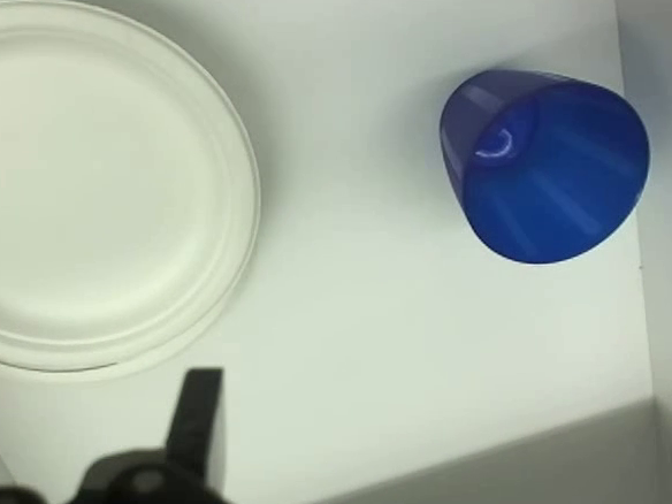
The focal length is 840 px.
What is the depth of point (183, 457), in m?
0.125
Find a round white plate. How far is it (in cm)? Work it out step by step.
Location: (50, 166)
Opposite edges: (12, 365), (84, 5)
Apparent span = sqrt((84 - 12)^2 + (365 - 5)^2) = 367 px
Real span: about 17.1 cm
Depth = focal length * real span / apparent span = 840 * 17.1 / 367 = 39.1 cm
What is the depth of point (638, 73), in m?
0.395
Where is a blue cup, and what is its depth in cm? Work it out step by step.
Location: (546, 149)
Opposite edges: (446, 160), (645, 177)
Apparent span = sqrt((645 - 446)^2 + (177 - 160)^2) = 200 px
Real span: about 7.8 cm
Depth = focal length * real span / apparent span = 840 * 7.8 / 200 = 32.8 cm
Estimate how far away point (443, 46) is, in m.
0.394
